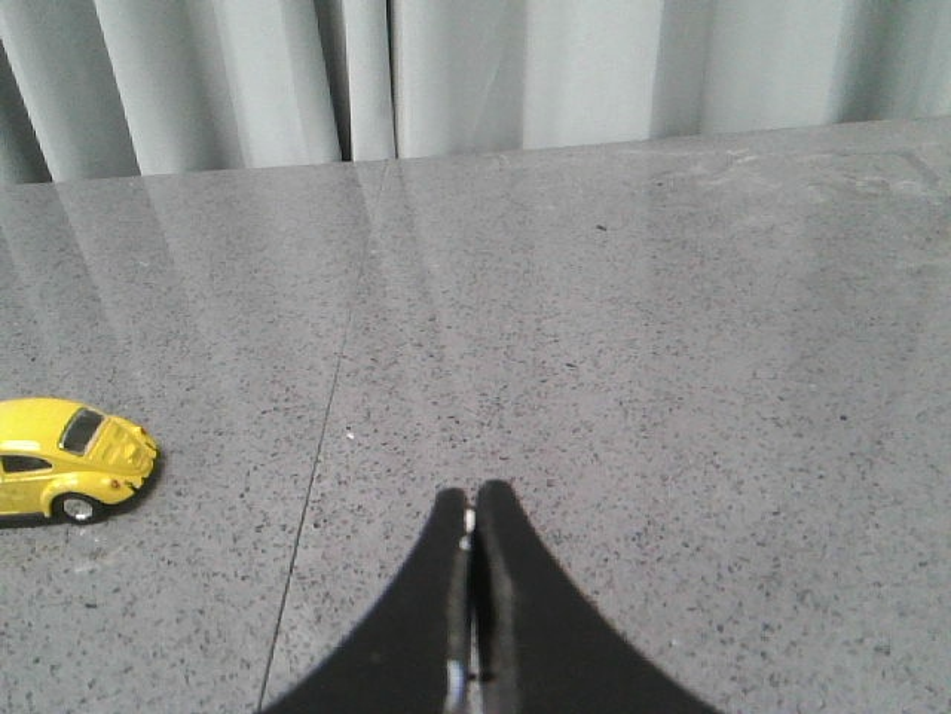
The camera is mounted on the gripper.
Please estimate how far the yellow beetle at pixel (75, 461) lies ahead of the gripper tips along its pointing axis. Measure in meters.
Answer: 0.164 m.
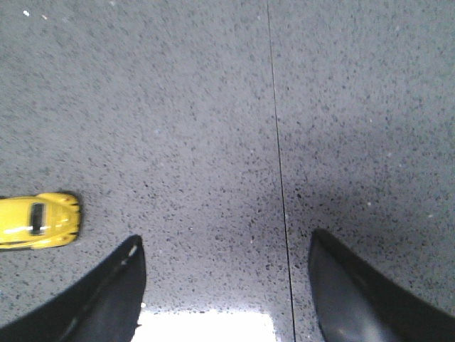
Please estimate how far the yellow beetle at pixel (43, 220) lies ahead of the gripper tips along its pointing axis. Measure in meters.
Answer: 0.149 m.
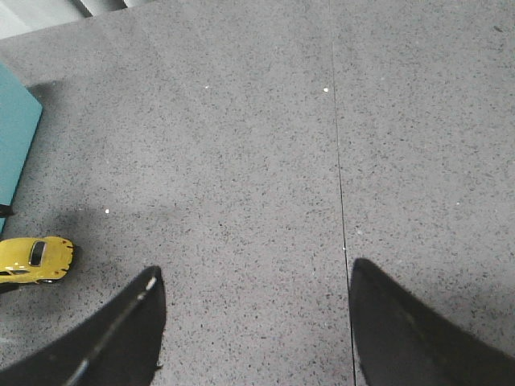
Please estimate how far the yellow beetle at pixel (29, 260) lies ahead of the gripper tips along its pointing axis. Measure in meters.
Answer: 0.243 m.
